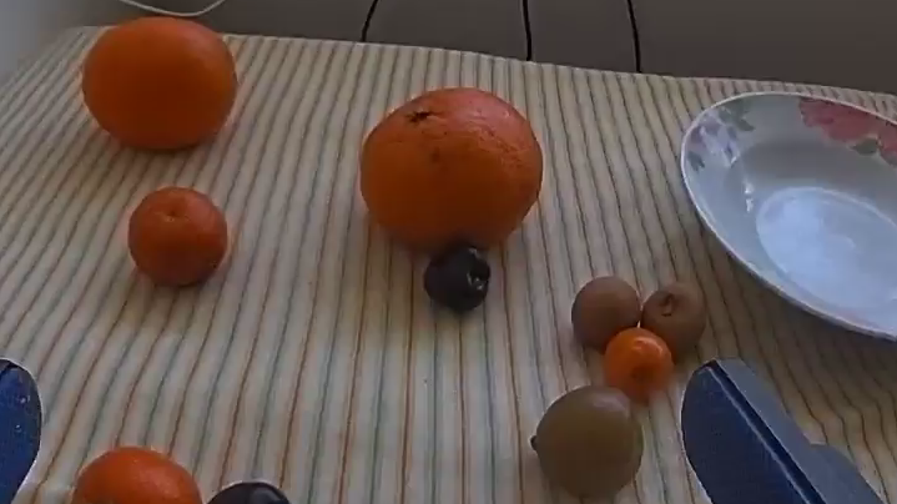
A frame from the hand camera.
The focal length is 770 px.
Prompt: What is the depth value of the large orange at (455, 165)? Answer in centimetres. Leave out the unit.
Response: 28.2

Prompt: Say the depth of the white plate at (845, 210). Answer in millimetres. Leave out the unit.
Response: 315

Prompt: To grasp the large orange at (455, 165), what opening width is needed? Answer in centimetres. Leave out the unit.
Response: 7.2

